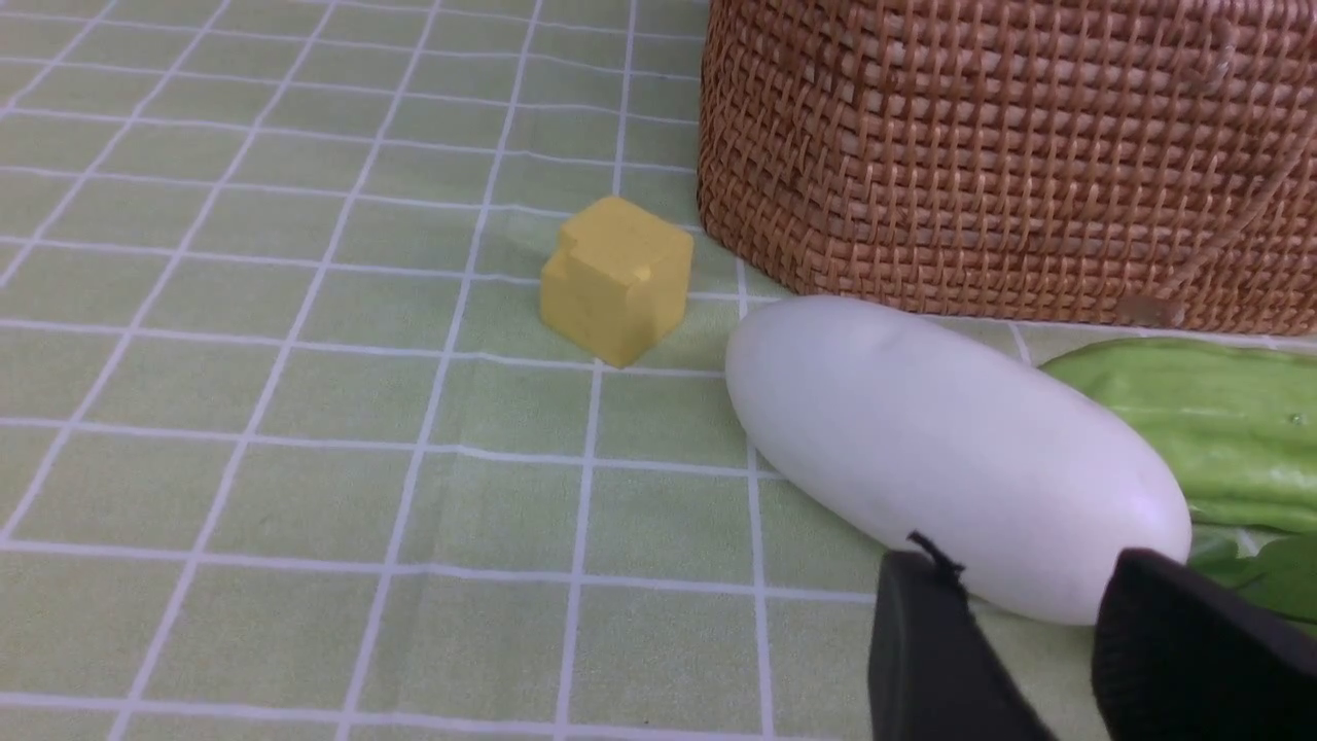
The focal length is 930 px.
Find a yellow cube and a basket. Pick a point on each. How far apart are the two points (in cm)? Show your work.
Yellow cube: at (614, 276), depth ~ 26.6 cm
Basket: at (1022, 161), depth ~ 27.6 cm
Offset across the image ~ 12.5 cm
Depth offset = 27.6 - 26.6 = 1.0 cm
Distance = sqrt(offset across the image**2 + depth offset**2) = sqrt(12.5**2 + 1.0**2) = 12.5 cm
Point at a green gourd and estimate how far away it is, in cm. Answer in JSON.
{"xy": [1214, 399], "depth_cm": 23.7}
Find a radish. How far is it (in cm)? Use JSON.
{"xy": [930, 435], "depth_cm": 21.5}
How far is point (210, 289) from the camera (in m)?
0.299
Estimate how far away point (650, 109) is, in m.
0.404
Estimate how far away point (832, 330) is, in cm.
23.4
